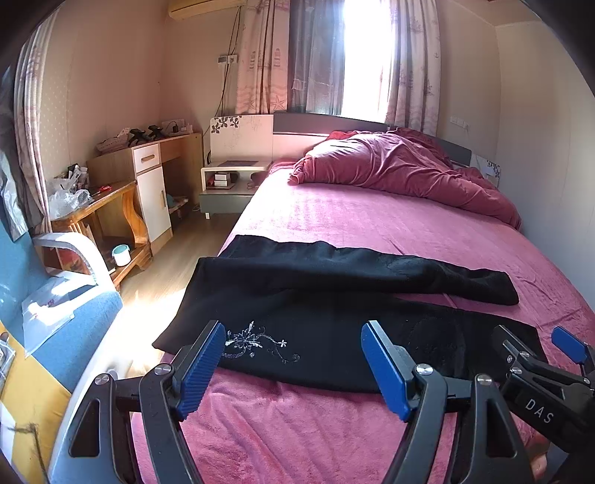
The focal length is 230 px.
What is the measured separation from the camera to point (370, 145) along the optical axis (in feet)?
3.686

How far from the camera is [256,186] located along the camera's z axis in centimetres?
172.3

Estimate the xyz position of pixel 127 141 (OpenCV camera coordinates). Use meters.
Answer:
(-1.241, -0.888, 1.211)

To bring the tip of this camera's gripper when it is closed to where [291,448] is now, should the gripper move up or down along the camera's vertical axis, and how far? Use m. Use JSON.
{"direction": "down", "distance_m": 0.194}

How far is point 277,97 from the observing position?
150.5 cm

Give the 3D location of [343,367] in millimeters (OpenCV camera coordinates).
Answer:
(74, 156, 300)

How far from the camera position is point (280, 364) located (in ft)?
0.991

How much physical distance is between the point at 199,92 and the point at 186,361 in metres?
2.303

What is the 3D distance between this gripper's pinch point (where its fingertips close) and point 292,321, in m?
0.246

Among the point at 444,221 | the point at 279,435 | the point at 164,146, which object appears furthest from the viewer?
the point at 164,146

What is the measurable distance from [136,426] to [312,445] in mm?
236

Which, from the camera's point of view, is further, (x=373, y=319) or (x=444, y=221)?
(x=444, y=221)

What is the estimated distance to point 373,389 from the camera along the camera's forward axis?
10.56 inches

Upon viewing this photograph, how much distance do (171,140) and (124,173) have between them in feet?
1.873

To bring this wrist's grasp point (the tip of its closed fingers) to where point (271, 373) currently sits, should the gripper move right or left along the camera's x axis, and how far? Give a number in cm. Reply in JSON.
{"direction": "left", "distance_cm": 2.9}

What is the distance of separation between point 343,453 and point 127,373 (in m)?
0.861

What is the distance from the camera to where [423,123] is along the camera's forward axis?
1512 millimetres

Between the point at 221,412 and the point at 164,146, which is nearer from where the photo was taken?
the point at 221,412

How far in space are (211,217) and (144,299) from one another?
1028 millimetres

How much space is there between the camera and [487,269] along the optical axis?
475mm

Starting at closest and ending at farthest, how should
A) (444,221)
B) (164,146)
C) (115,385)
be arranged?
(115,385), (444,221), (164,146)

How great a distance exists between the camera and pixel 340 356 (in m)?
0.315

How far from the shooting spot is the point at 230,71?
4.765ft

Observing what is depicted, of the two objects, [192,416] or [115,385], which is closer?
[115,385]

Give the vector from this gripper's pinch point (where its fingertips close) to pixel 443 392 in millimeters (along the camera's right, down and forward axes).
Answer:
(54, 12, -73)

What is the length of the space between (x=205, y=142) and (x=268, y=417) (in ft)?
7.148

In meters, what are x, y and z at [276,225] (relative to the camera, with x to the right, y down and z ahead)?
(-0.048, -0.104, 0.699)
